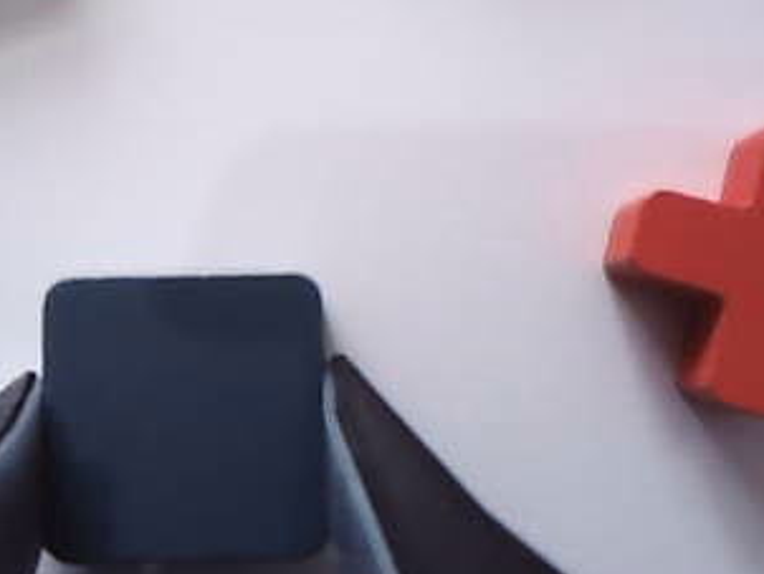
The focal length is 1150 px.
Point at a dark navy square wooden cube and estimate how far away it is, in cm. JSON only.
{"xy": [178, 383], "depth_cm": 12.4}
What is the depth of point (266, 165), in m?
0.15
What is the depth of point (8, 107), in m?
0.15
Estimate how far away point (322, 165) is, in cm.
14.9
